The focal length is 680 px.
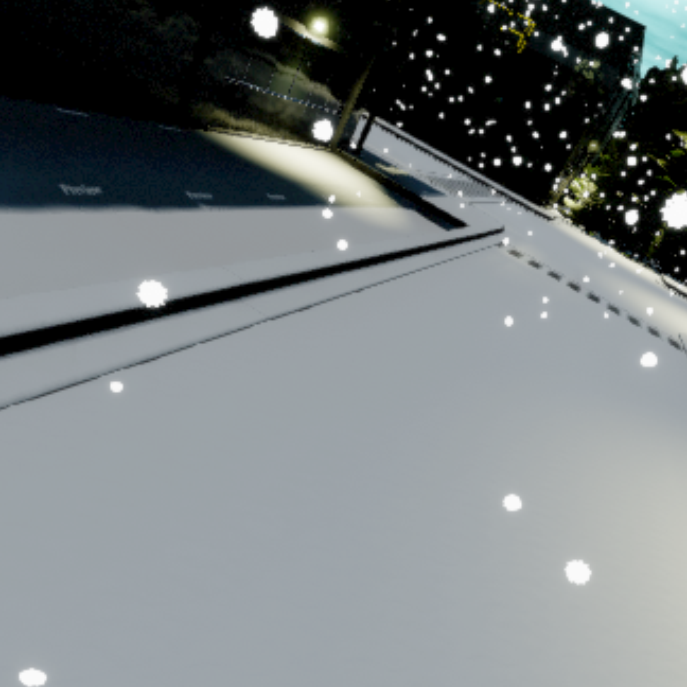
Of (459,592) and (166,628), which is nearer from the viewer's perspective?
(166,628)

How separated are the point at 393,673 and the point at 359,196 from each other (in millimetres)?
13531

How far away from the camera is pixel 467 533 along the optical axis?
5.45 meters

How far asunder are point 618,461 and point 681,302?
29.2 meters

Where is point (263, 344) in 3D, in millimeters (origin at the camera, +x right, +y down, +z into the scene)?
(-801, 39, 7035)

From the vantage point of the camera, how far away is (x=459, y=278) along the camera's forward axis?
1435 centimetres

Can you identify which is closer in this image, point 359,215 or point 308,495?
point 308,495

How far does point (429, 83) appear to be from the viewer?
44.3 metres

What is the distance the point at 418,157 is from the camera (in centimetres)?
3640

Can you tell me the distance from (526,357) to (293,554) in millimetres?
7826

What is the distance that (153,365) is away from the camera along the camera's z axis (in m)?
5.70

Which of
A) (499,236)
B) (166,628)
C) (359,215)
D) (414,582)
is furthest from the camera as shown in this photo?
(499,236)

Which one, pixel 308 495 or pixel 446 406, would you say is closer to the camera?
pixel 308 495

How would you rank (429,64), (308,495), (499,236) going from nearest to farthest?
(308,495) < (499,236) < (429,64)

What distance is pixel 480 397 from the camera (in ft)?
27.9

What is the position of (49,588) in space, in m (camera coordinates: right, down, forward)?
(-1.45, 1.22, 3.32)

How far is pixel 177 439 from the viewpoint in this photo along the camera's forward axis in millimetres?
4903

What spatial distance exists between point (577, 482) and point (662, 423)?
4.95m

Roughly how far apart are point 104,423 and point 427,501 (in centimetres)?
264

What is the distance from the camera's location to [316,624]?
3.83 metres

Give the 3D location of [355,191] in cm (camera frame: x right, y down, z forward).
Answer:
(34, -374, 1763)

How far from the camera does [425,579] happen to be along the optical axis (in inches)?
183

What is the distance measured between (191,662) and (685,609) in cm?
482
